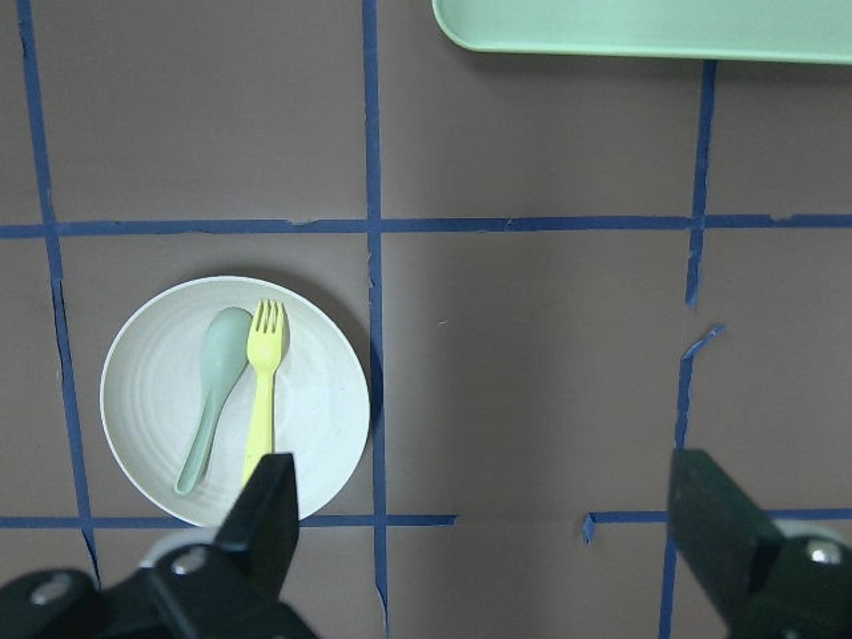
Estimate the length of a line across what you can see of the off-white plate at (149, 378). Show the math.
Real size ≈ 19.6 cm
Edges: (102, 411), (364, 387)
Apparent size = √((364 − 102)² + (411 − 387)²) = 263 px
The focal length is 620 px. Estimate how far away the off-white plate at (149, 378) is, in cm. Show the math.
Depth = focal length × real size ÷ apparent size = 620 × 19.6 ÷ 263 = 46.2 cm
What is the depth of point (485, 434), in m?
0.494
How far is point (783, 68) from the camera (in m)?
0.441
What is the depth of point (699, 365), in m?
0.483
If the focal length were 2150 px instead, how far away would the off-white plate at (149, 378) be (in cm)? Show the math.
Depth = focal length × real size ÷ apparent size = 2150 × 19.6 ÷ 263 = 160.2 cm
